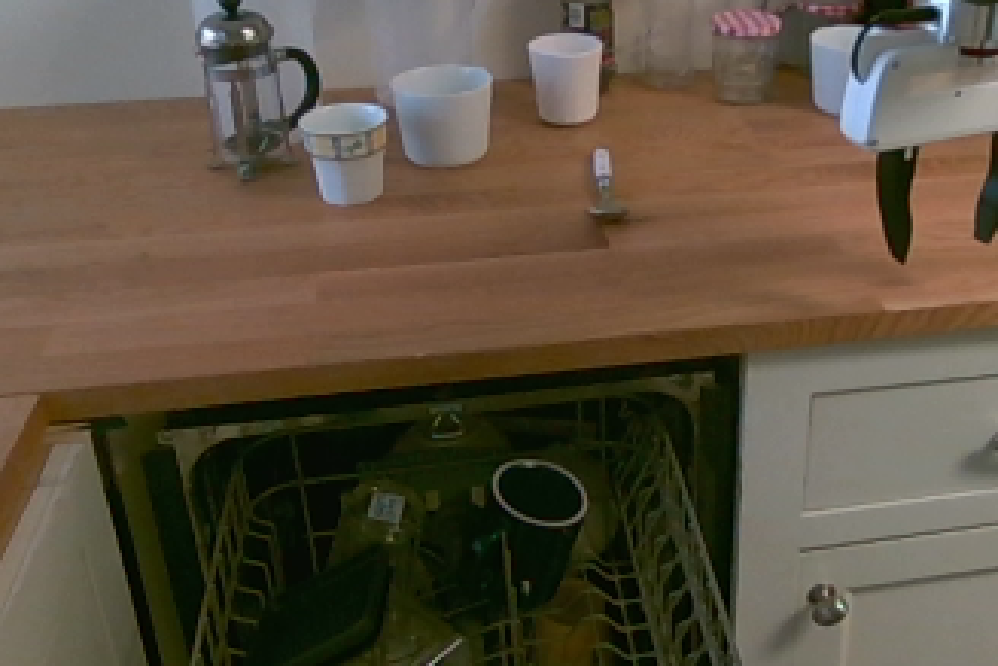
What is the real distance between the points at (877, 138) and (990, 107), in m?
0.099
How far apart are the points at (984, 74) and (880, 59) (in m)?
0.096
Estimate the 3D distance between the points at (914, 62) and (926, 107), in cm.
3.8
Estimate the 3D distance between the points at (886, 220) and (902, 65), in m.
0.132
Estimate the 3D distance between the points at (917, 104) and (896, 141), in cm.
2.9
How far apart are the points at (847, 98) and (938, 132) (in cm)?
7.4
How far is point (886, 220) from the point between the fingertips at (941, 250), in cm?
6.2
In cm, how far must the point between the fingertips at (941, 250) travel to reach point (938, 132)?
11.4
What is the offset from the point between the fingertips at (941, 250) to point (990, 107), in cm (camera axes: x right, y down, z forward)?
2.1, -10.5, -5.7
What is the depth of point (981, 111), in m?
0.884
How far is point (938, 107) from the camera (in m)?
0.865
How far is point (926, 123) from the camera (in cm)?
86.4
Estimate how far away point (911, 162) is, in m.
0.881
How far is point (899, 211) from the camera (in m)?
0.894
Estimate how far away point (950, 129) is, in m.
0.877
